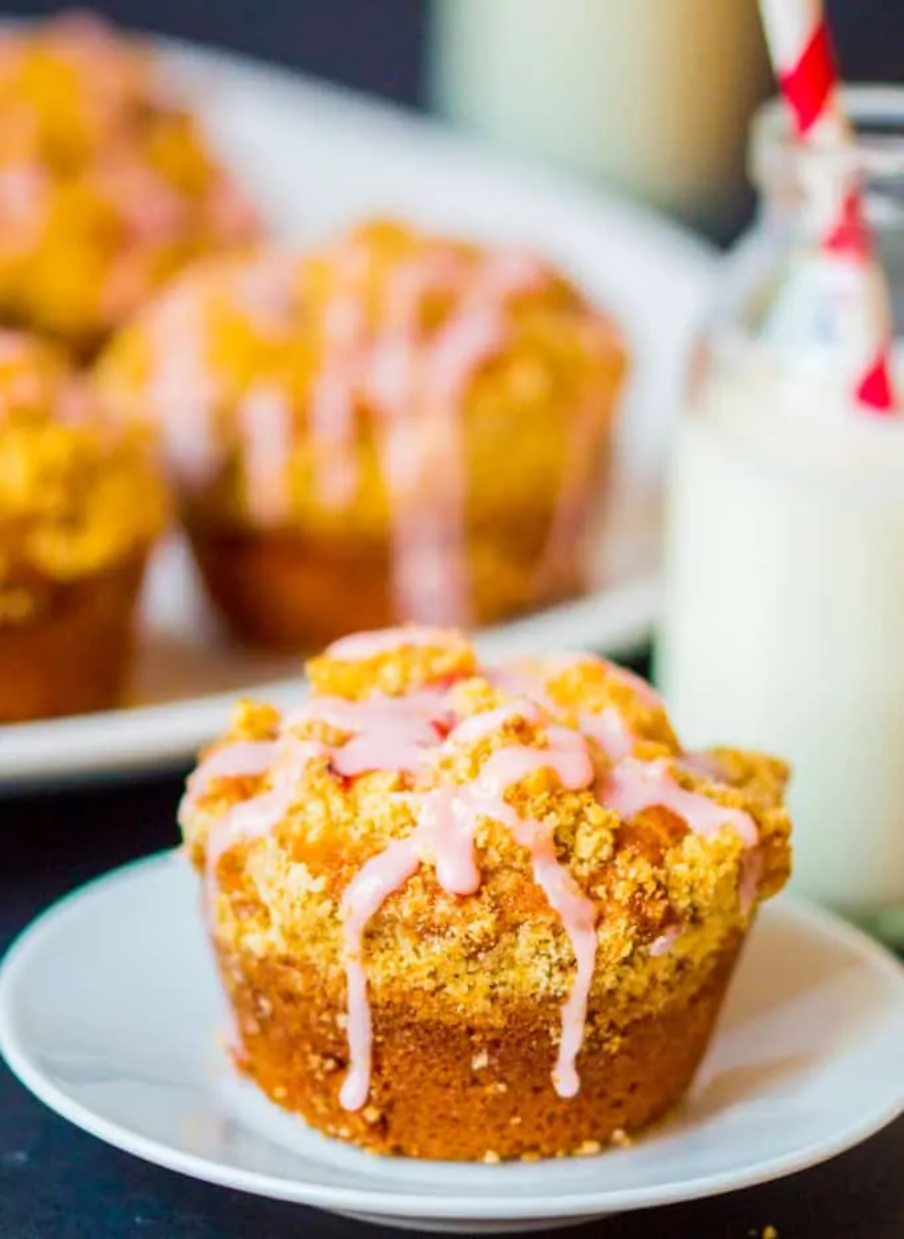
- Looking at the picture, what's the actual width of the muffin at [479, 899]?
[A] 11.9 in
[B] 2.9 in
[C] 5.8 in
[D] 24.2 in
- [B]
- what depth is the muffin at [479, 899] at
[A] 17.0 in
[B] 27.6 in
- [A]
